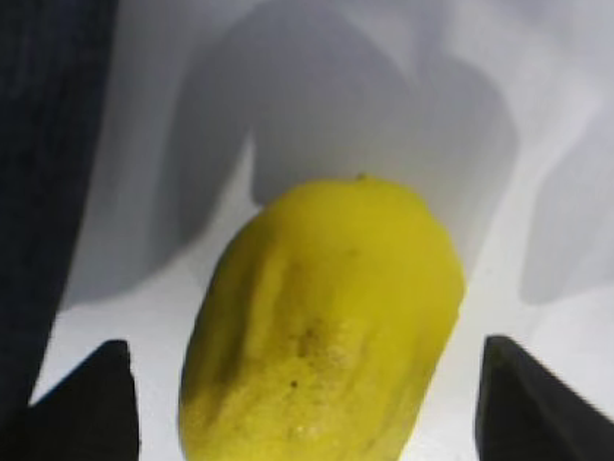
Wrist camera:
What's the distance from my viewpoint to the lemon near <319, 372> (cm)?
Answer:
Depth: 11.5 cm.
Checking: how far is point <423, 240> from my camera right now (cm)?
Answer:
Point <423, 240> sits about 12.5 cm away.
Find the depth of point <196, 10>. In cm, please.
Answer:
15.7 cm, roughly.
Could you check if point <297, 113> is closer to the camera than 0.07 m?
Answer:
no
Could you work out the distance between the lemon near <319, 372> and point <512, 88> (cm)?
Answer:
That's roughly 6.8 cm.
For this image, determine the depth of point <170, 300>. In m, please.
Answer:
Looks like 0.183 m.
